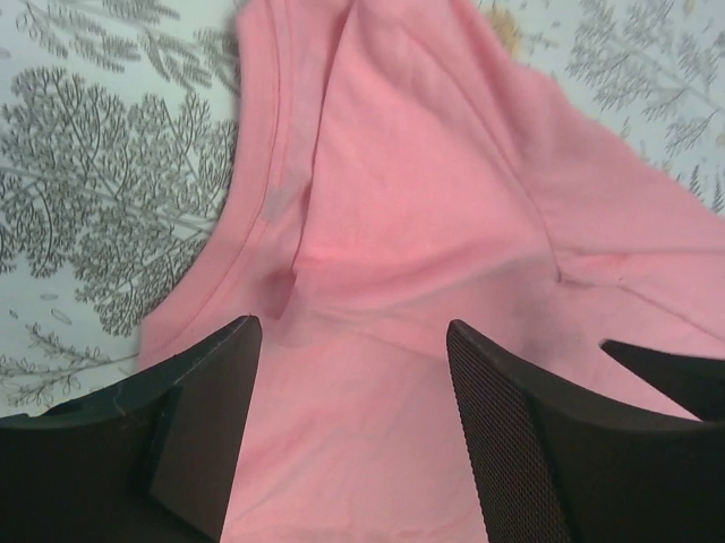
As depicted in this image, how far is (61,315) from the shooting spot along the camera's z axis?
0.184 meters

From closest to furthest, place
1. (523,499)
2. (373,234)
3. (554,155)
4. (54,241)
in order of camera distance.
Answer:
(523,499) → (54,241) → (373,234) → (554,155)

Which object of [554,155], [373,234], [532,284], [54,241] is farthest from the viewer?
[532,284]

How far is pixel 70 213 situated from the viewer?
17.4 centimetres

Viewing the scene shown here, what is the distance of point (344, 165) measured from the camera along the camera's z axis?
21.4 centimetres

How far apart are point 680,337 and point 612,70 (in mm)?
254

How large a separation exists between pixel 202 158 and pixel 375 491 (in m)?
0.232

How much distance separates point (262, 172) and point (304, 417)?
0.137 m

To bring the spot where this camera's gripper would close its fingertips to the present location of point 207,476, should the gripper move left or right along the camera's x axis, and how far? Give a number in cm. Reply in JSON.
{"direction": "left", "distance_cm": 3.2}

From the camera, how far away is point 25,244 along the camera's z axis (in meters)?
0.171

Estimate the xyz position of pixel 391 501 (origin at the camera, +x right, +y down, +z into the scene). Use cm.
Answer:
(2.6, 15.4, 30.0)

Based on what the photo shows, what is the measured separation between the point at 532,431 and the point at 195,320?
16.4 centimetres

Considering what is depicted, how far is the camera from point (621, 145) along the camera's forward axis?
28.5 centimetres

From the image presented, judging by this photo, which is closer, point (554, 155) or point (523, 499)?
point (523, 499)

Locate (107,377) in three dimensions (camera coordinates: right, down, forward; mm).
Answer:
(-111, 46, 199)

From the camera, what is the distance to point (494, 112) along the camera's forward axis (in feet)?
0.783

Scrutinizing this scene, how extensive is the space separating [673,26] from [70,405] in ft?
1.186

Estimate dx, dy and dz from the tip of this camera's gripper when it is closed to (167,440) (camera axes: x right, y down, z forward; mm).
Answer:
(-32, 12, -70)

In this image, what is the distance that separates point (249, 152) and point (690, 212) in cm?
33.7

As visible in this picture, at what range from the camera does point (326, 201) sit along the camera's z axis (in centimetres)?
21.6

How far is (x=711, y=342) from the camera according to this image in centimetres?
41.3

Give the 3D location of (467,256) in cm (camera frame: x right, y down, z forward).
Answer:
(6.7, -1.1, 26.1)

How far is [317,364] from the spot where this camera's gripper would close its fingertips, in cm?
10.0

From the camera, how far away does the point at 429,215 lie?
0.242 meters

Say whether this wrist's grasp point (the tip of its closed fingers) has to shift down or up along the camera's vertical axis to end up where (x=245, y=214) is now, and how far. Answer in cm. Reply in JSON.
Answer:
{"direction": "up", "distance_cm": 4.6}

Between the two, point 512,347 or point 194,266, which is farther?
point 512,347

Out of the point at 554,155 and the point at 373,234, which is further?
the point at 554,155
